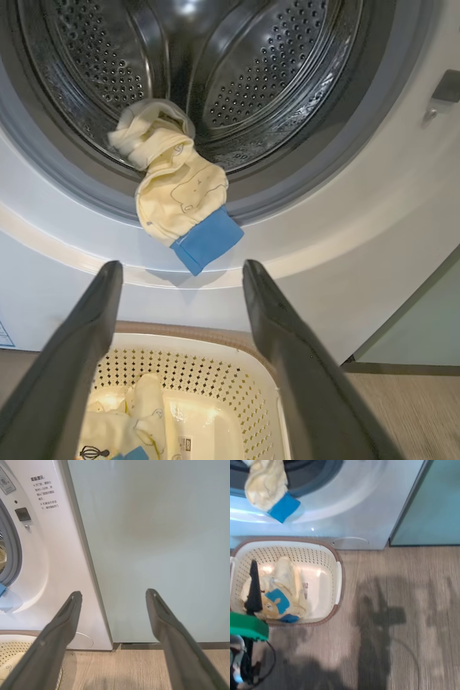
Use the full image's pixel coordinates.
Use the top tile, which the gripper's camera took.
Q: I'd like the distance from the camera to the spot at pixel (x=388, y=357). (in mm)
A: 525 mm
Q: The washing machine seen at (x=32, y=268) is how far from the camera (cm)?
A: 33.5 cm
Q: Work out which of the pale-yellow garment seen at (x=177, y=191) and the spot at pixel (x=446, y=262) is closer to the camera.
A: the pale-yellow garment seen at (x=177, y=191)
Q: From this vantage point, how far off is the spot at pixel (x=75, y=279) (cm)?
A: 35.2 cm
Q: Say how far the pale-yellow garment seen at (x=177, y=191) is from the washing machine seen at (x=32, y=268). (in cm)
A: 19.8 cm
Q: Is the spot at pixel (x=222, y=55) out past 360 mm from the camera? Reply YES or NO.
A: YES
